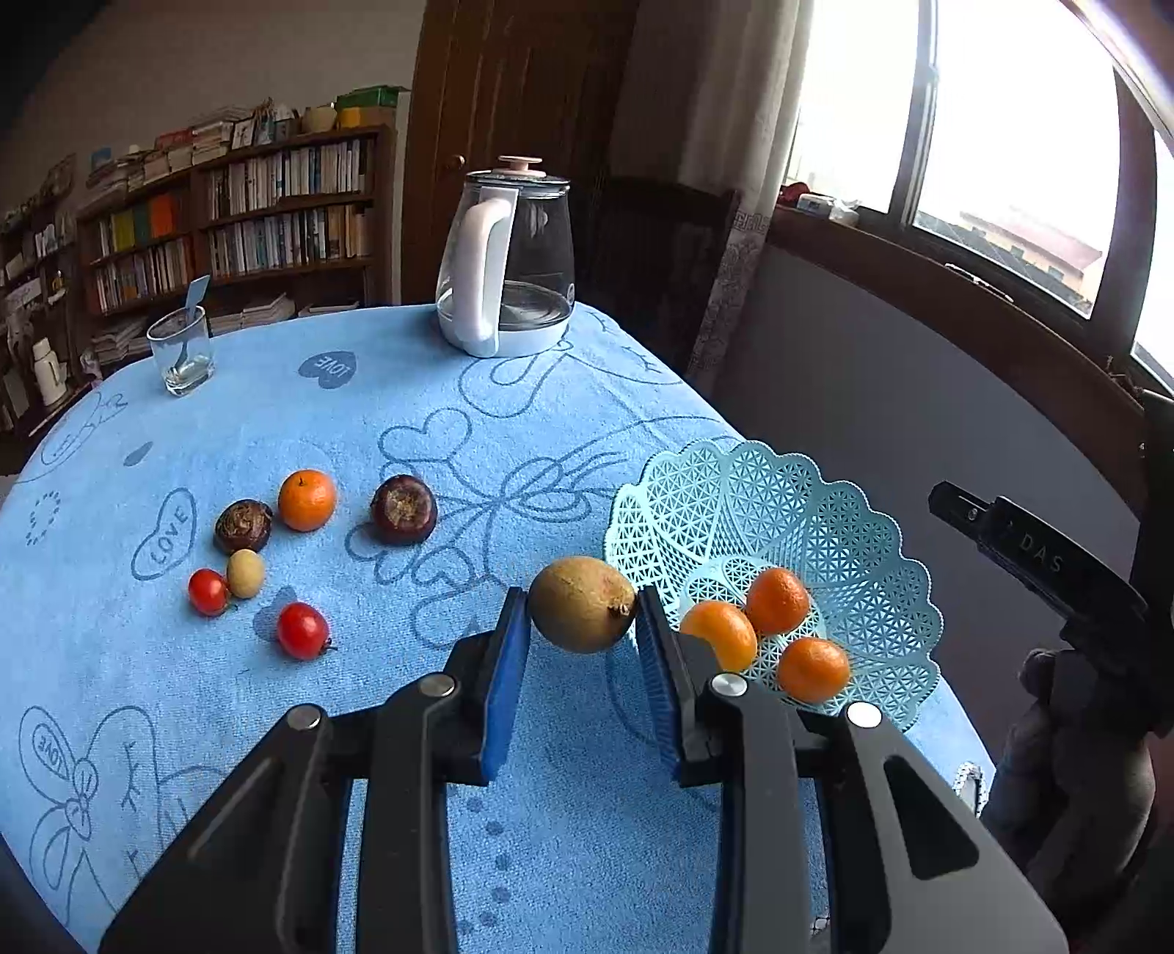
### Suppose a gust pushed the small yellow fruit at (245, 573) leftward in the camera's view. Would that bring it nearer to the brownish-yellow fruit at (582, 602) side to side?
no

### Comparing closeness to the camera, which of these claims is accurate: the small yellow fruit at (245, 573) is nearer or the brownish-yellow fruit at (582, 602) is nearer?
the brownish-yellow fruit is nearer

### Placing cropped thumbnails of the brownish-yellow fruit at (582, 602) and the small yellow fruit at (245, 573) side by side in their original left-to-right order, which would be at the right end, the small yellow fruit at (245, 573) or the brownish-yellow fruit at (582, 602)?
the brownish-yellow fruit

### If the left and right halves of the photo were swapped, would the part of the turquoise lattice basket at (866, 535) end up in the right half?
no

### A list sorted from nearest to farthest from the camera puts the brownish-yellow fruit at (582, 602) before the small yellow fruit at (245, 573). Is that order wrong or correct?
correct

